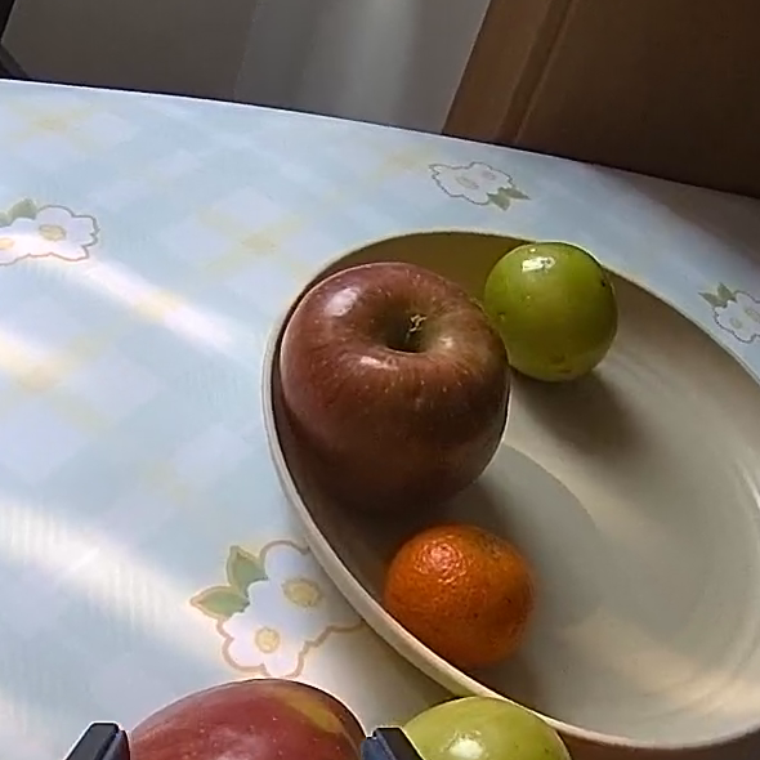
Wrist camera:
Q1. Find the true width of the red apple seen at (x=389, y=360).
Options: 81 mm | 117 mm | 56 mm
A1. 56 mm

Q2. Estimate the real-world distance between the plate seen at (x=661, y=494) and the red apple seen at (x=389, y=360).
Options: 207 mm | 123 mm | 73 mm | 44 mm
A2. 123 mm

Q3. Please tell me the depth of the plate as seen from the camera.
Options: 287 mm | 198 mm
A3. 287 mm

